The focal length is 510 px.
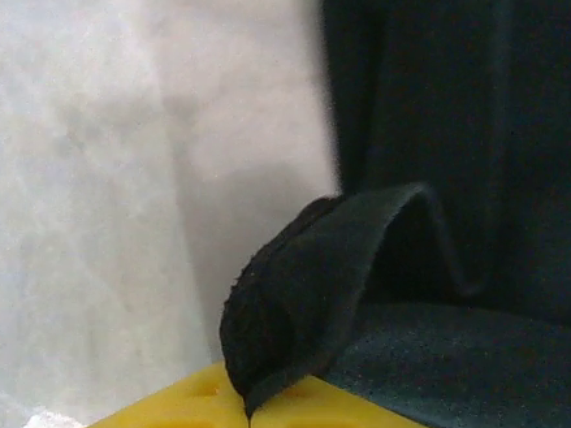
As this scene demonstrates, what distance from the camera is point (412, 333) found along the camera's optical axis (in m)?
0.116

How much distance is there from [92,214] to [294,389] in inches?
2.60

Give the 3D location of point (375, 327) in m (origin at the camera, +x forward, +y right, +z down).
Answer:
(0.116, 0.020, 0.025)

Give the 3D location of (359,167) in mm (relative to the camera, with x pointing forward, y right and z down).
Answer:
(136, 19, -12)

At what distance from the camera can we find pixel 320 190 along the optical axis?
13.4 centimetres

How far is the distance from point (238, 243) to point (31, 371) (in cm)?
5.8

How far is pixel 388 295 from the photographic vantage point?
0.129 m

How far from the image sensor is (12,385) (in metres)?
0.118

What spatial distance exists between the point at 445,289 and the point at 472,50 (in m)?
0.058

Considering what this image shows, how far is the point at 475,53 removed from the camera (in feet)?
0.414

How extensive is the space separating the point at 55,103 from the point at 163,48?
0.092ft

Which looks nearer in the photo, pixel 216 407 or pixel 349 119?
pixel 216 407

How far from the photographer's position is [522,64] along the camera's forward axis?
0.443 feet

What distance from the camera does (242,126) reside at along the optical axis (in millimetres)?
126

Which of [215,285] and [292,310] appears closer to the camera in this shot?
[292,310]

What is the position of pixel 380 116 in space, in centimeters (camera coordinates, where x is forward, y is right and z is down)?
(13.0, 2.4, -2.5)

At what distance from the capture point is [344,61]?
5.13 inches

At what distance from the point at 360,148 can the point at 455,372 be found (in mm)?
58

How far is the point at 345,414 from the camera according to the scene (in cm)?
7.2

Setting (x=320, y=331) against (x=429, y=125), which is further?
(x=429, y=125)

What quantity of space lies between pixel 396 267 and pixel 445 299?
0.55 inches
